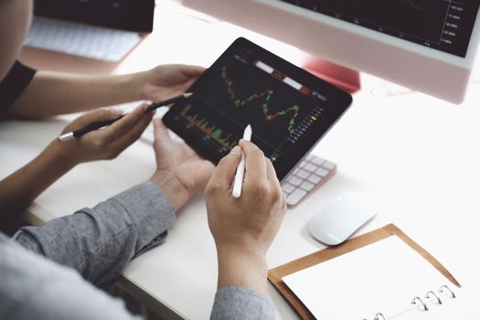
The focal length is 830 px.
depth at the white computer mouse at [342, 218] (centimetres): 110.3
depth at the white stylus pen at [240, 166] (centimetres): 102.1
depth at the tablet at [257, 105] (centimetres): 116.3
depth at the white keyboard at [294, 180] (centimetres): 117.4
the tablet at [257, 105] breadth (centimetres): 24.8
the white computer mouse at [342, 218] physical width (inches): 2.0
